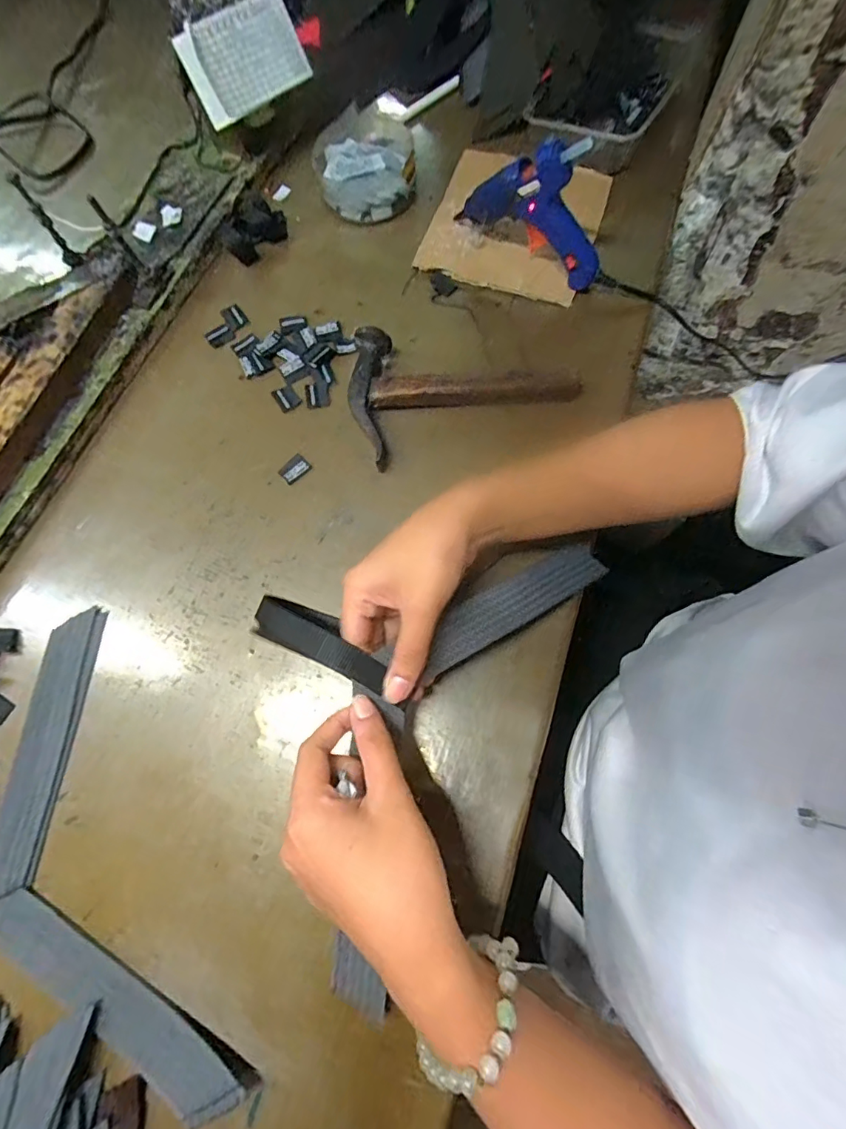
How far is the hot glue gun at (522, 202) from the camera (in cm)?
40.8
